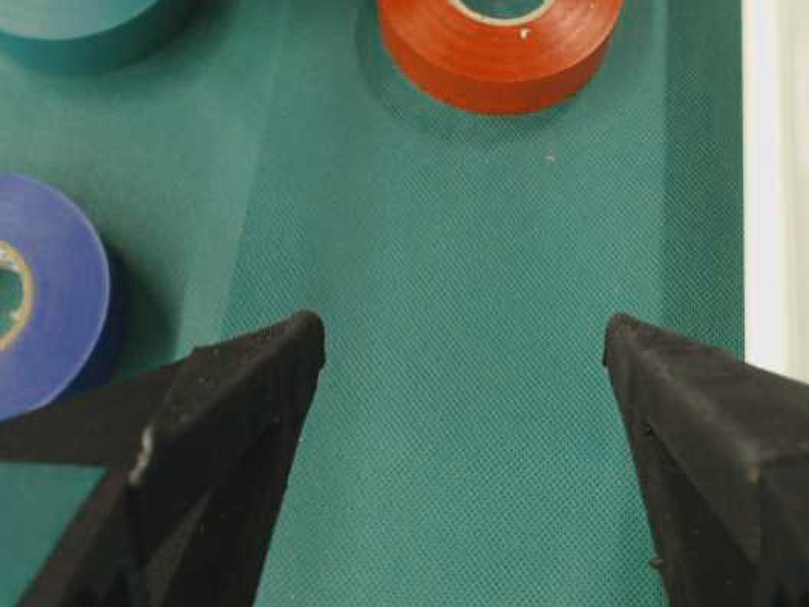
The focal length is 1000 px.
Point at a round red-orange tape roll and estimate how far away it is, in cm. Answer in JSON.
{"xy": [481, 63], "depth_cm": 28.5}
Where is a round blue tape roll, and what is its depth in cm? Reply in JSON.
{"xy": [58, 344], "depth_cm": 24.9}
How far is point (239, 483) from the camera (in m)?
0.128
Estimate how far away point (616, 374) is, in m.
0.151
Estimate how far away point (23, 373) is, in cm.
24.5
